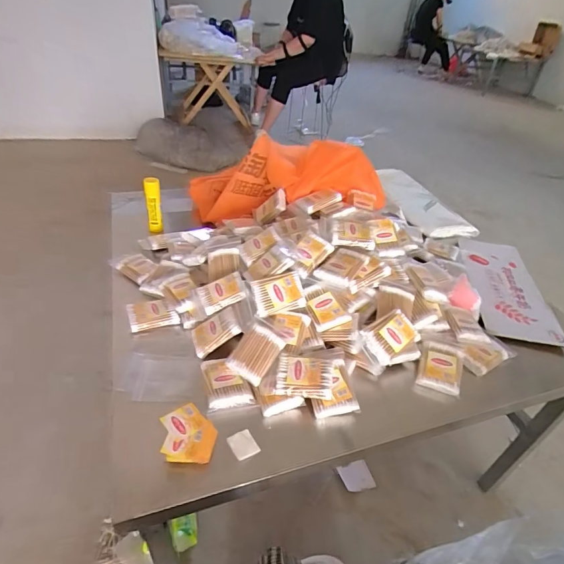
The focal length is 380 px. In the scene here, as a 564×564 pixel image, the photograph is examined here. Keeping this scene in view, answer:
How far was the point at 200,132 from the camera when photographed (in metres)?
2.683

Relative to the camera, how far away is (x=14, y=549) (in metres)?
0.749

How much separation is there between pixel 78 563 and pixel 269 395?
23.99 inches

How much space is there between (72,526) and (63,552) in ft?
0.157

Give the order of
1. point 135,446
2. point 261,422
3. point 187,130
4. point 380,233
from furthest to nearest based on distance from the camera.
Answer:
point 187,130
point 135,446
point 380,233
point 261,422

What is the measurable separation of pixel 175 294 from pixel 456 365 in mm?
443

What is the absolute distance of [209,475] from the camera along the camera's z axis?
41.9cm

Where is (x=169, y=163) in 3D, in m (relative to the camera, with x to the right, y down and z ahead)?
(-0.712, -0.745, 2.404)

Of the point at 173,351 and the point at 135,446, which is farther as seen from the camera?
the point at 135,446

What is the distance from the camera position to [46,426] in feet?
3.236

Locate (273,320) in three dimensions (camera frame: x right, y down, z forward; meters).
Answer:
(-0.013, 0.056, 0.553)

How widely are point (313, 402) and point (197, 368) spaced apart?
0.170 metres

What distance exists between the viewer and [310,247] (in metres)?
0.611

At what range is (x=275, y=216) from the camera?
76.0 cm

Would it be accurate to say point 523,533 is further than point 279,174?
No

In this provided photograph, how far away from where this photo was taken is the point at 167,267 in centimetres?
68.2

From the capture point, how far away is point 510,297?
2.433 ft

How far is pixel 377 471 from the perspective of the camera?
0.887m

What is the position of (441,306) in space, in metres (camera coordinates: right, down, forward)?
(0.271, 0.042, 0.644)

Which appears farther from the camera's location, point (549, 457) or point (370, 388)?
point (549, 457)

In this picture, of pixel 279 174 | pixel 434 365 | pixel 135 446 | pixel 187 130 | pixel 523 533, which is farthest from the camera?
pixel 187 130

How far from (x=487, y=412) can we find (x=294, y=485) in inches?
20.40

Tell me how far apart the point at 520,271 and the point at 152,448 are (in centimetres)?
92.6
